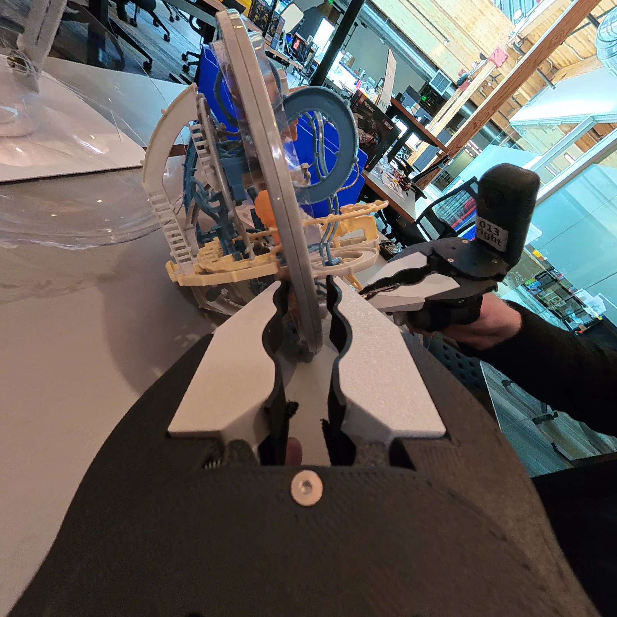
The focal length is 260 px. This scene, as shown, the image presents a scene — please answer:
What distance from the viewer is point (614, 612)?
7.79 inches

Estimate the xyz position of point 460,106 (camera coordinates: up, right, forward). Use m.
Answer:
(3.760, 2.825, 4.827)

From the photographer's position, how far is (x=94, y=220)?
213 millimetres

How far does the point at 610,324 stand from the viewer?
223.2 cm

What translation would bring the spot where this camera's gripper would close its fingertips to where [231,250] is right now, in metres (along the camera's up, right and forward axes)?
(0.017, -0.044, -0.004)

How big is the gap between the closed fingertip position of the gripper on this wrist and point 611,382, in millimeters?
418

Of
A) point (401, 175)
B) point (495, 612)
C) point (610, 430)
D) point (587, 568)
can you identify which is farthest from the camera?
point (401, 175)

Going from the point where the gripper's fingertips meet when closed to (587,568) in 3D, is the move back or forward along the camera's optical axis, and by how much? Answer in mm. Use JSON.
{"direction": "forward", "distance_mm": 71}

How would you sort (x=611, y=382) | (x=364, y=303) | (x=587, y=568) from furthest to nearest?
(x=611, y=382) → (x=587, y=568) → (x=364, y=303)

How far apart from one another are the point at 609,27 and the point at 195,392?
4.82 metres

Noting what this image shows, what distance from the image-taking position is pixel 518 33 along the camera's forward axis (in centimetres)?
434.1

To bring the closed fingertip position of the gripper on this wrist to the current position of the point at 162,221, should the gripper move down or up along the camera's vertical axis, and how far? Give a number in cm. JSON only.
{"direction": "up", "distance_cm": 3.6}

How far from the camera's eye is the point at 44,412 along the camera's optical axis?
0.428 ft

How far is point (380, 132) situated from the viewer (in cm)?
147.3

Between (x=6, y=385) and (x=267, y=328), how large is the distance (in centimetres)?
14.2

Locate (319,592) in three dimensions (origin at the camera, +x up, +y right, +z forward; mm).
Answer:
(-42, 2, 38)

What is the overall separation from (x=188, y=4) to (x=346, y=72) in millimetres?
4351

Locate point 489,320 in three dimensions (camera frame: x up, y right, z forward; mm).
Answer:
(-14, 202, 289)

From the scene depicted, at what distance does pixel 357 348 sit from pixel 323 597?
5.9 centimetres

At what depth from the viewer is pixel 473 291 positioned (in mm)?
245

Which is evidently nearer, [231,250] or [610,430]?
[231,250]

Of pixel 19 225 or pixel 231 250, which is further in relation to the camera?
pixel 19 225

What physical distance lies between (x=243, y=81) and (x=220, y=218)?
62mm

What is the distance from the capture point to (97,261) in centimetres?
19.3

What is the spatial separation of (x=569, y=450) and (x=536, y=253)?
2650 mm

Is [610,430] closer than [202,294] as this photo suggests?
No

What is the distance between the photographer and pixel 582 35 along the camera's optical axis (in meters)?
3.75
